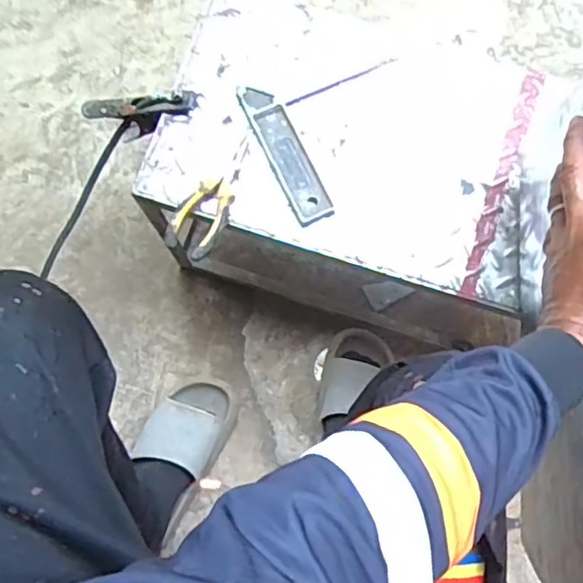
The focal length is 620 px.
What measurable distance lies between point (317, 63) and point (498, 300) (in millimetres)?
353

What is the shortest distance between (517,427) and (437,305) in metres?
0.657

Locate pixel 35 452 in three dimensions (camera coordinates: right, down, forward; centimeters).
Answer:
(-18.2, 11.5, 44.7)

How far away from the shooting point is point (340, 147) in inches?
28.69

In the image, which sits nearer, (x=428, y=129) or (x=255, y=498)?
(x=255, y=498)

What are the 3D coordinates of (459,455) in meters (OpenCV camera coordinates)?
(0.084, 0.082, 0.302)

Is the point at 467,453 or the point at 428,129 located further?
the point at 428,129

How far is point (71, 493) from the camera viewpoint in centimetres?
44.9

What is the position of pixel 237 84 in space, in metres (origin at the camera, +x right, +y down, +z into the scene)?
(-0.062, -0.242, 0.742)

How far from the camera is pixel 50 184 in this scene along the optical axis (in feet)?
3.409

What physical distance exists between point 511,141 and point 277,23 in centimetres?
31.5

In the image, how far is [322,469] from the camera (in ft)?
0.882

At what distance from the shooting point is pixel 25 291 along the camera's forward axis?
19.88 inches

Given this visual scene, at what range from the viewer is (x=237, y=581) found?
0.682ft

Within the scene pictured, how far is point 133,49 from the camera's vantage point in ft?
3.597

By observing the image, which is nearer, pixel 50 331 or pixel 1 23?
pixel 50 331

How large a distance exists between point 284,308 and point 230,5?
43.5 cm

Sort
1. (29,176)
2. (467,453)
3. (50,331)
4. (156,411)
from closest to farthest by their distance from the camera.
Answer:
(467,453), (50,331), (156,411), (29,176)

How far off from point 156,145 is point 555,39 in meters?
0.781

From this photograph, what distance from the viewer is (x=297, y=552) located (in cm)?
23.8

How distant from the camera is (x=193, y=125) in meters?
0.732

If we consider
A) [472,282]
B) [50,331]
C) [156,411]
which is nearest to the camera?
[50,331]

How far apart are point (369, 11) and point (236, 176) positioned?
59.1cm
